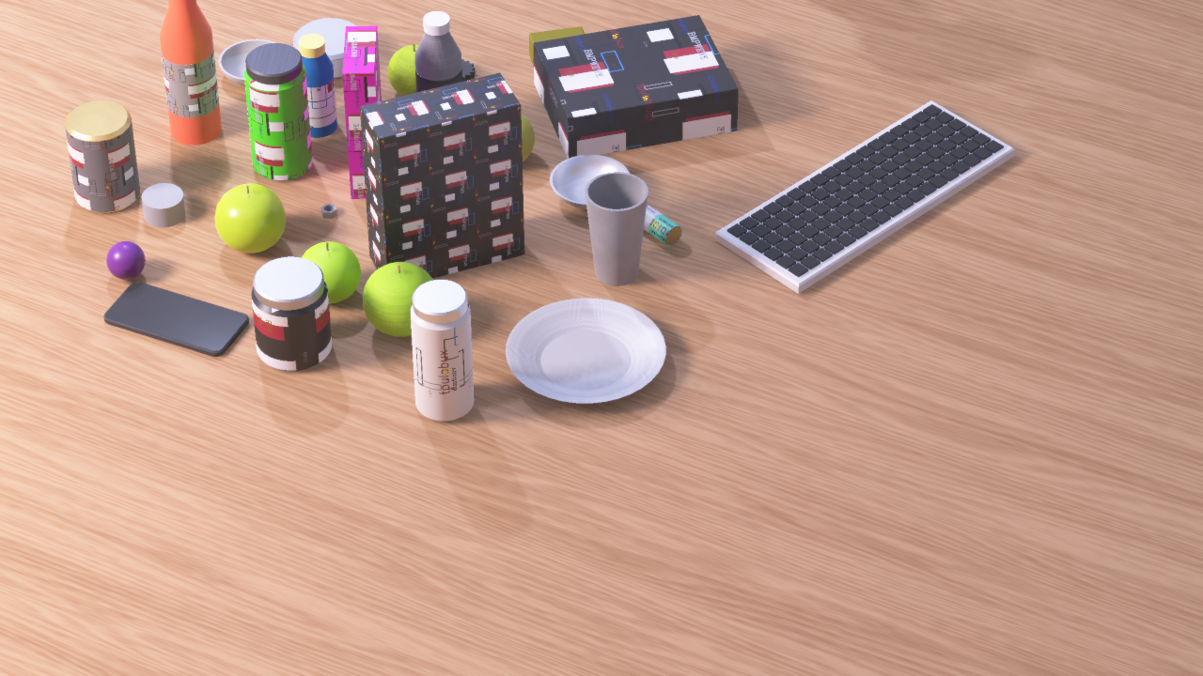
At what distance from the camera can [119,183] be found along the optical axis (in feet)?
12.048

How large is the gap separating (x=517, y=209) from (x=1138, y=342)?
0.691 meters

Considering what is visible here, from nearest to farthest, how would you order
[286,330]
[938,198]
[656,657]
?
[656,657] < [286,330] < [938,198]

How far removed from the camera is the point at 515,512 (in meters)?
3.325

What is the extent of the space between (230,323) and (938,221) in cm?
80.3

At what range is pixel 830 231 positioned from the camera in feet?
11.942

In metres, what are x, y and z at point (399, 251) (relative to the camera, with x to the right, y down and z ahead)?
(-0.220, -0.095, 3.563)

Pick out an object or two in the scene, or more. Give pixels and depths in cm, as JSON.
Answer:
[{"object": "keyboard", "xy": [864, 196], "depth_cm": 368.7}, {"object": "ball", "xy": [125, 260], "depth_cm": 357.8}]

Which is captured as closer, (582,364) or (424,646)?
(424,646)

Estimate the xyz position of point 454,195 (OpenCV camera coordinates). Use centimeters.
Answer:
(-16.0, -15.5, 354.4)

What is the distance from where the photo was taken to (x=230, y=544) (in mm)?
3291

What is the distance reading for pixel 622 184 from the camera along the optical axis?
3.570 m

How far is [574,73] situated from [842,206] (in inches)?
14.21

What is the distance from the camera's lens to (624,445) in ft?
11.154

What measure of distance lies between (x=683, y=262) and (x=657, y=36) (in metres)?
0.351

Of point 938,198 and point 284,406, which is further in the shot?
point 938,198

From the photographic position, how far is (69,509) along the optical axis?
3.331m

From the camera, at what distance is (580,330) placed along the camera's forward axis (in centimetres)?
353.3
